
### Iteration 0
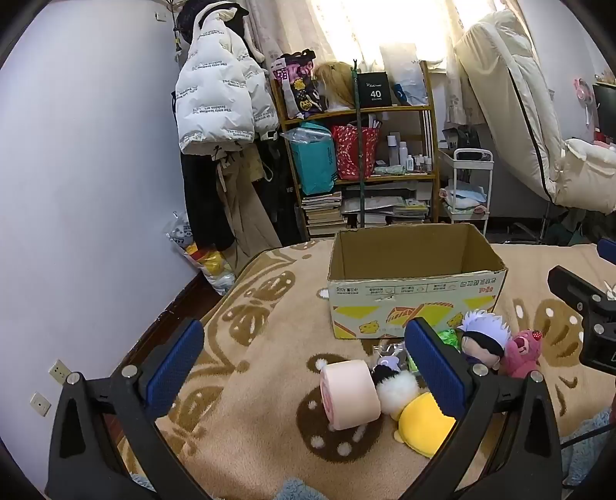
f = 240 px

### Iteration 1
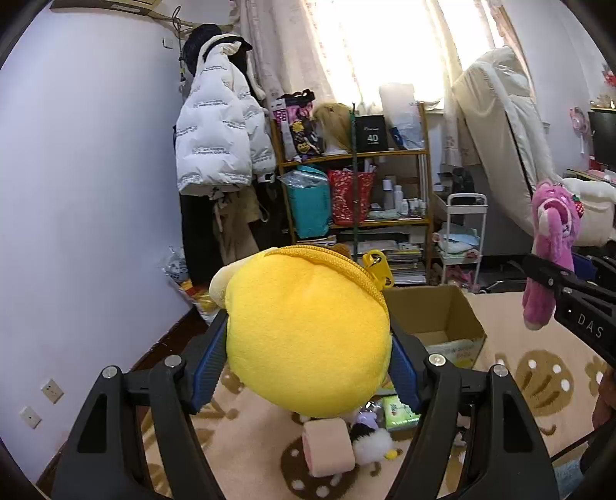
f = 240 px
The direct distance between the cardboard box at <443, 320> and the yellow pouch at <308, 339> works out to 16 in.
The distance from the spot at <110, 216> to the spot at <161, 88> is 30 in.
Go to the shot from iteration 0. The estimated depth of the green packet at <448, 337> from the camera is 10 in.
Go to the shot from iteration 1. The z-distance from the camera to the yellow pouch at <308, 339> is 3 in.
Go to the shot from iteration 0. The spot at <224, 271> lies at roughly 45 in from the camera.
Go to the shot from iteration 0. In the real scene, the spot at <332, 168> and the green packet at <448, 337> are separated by 36 in, point to point.
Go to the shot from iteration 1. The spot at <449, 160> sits 39 in from the camera.
